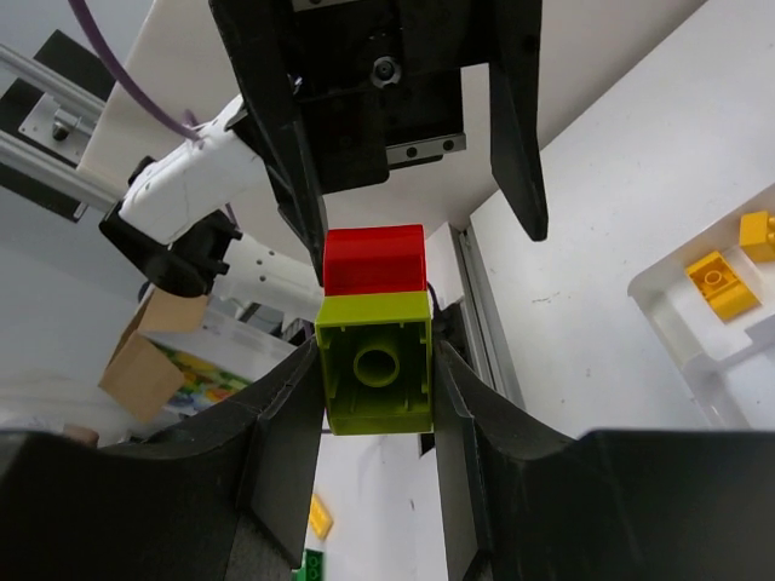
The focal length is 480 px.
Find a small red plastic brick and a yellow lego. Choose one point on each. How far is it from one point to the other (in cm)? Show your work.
Small red plastic brick: at (367, 260), depth ≈ 14.6 cm
Yellow lego: at (728, 295), depth ≈ 39.9 cm
Offset in the image plane ≈ 29.0 cm
Depth offset = 39.9 - 14.6 = 25.3 cm
Total distance = √(offset in the image plane² + depth offset²) = √(29.0² + 25.3²) = 38.5 cm
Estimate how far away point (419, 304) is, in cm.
13.3
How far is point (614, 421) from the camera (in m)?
0.448
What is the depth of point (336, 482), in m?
0.761
